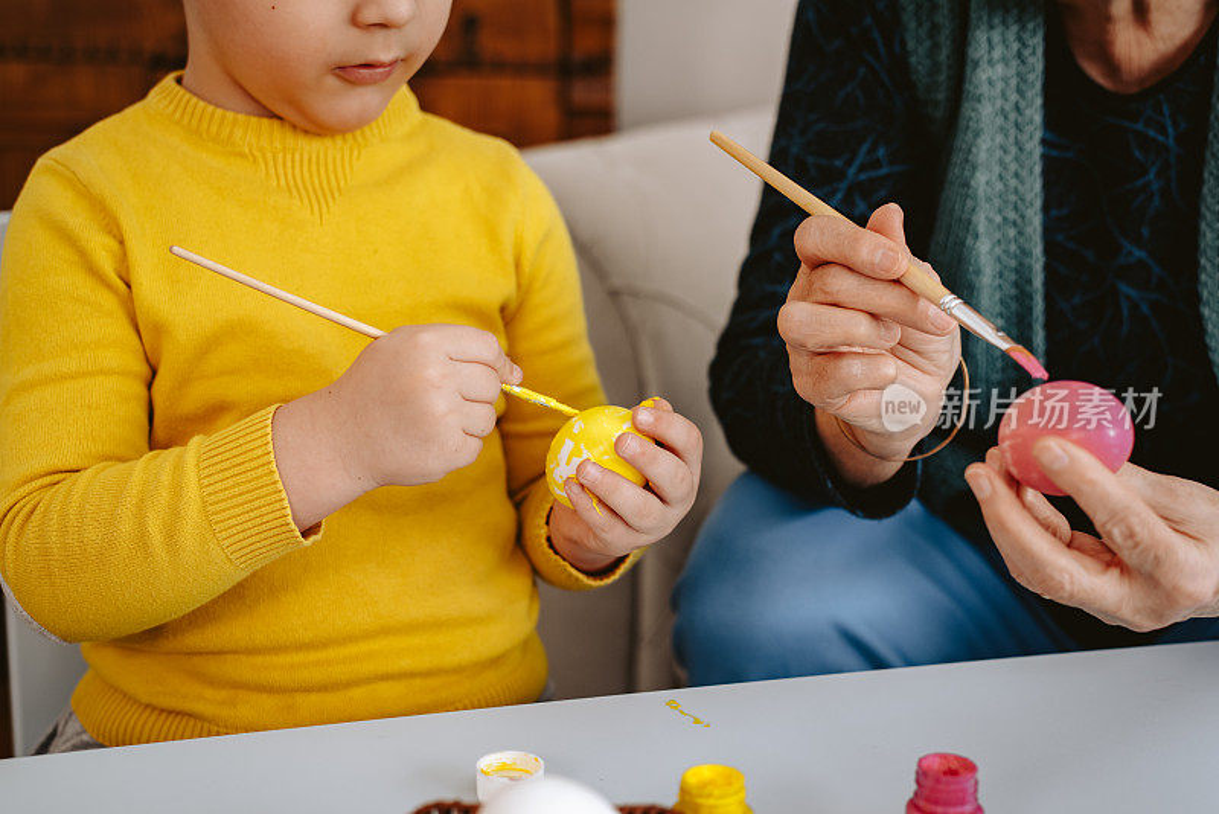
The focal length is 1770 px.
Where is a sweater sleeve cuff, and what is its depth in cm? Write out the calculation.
Pixel: (249, 494)
Endpoints: (232, 426), (265, 563)
Span in pixels = sqrt((265 - 232)**2 + (563 - 426)**2) = 141 px
Physical span ~ 6.1 cm
Distance = focal length * physical span / span in pixels = 1770 * 6.1 / 141 = 76.6 cm
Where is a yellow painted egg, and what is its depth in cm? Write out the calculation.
Pixel: (590, 445)
Endpoints: (546, 477), (630, 419)
Span in pixels = sqrt((630 - 546)**2 + (477 - 419)**2) = 102 px
Physical span ~ 4.6 cm
Distance = focal length * physical span / span in pixels = 1770 * 4.6 / 102 = 79.8 cm
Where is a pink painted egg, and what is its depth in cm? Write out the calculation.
Pixel: (1067, 424)
Endpoints: (1000, 441), (1129, 415)
Span in pixels = sqrt((1129 - 1000)**2 + (441 - 415)**2) = 132 px
Physical span ~ 5.5 cm
Distance = focal length * physical span / span in pixels = 1770 * 5.5 / 132 = 73.8 cm
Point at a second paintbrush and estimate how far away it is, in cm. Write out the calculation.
Pixel: (913, 272)
Endpoints: (712, 134), (1047, 375)
Span in pixels = sqrt((1047 - 712)**2 + (375 - 134)**2) = 413 px
Physical span ~ 17.5 cm
Distance = focal length * physical span / span in pixels = 1770 * 17.5 / 413 = 75.0 cm
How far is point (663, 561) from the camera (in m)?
1.207
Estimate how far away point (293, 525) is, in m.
0.769
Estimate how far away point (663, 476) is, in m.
0.798
